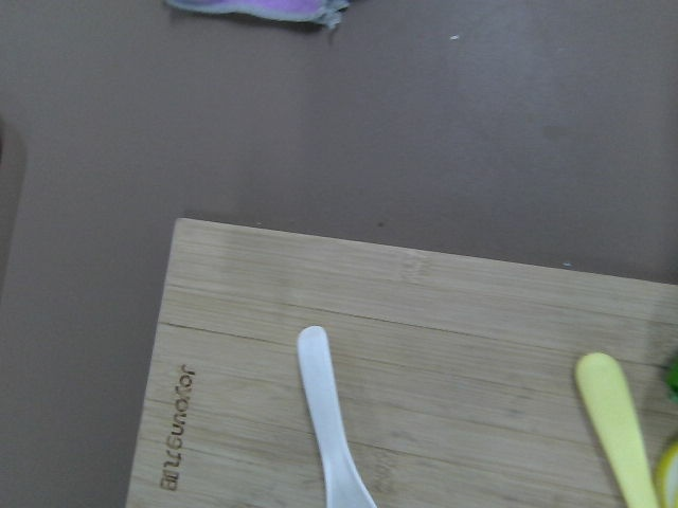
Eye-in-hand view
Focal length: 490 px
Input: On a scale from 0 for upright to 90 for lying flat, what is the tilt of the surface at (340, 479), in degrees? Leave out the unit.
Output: 85
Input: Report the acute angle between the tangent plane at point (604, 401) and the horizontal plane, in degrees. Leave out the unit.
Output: 3
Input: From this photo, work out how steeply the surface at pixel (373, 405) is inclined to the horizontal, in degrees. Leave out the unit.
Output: 0
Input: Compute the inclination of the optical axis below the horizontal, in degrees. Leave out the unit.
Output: 80
